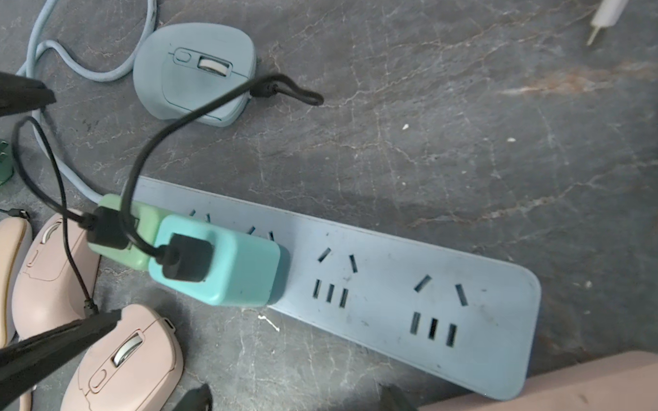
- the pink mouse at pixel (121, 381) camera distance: 6.6in
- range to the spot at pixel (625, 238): 5.4in
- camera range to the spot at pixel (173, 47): 7.8in
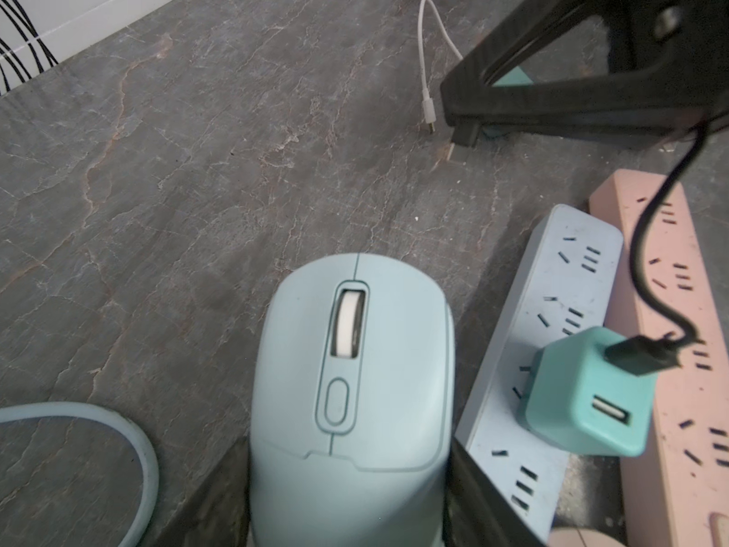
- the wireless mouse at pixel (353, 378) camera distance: 3.0in
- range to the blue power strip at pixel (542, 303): 7.2in
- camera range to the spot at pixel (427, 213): 9.1in
